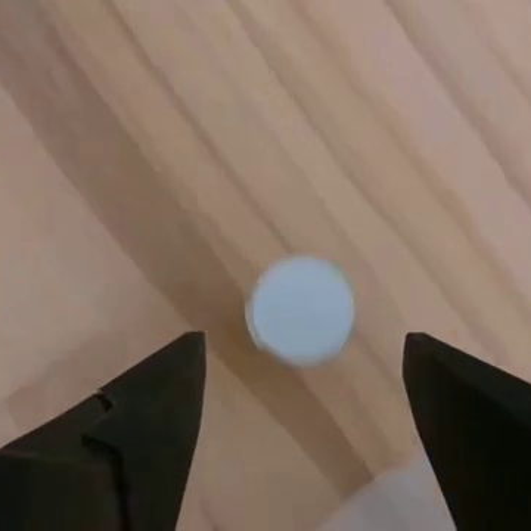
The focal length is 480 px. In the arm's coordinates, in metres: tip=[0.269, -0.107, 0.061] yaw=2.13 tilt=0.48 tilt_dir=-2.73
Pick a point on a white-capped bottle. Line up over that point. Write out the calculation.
White-capped bottle: pixel (298, 311)
Going straight down, the gripper lands at: (306, 350)
Error right in the picture ≈ -0.001 m
Error up in the picture ≈ 0.009 m
Picture right, in the arm's axes = (cos(yaw), sin(yaw)) = (cos(2.13), sin(2.13)) = (-0.531, 0.848)
Picture up, in the arm's axes = (-sin(yaw), cos(yaw)) = (-0.848, -0.531)
Move = error right × picture right + error up × picture up = -0.001 × (-0.531, 0.848) + 0.009 × (-0.848, -0.531) = (-0.007, -0.006) m
Goal = tip + move = (0.269, -0.107) + (-0.007, -0.006) = (0.262, -0.113) m
Length of the move = √((-0.007)² + (-0.006)²) = 0.009 m
Already lined up (within 0.02 m)? 0.009 < 0.02, so yes
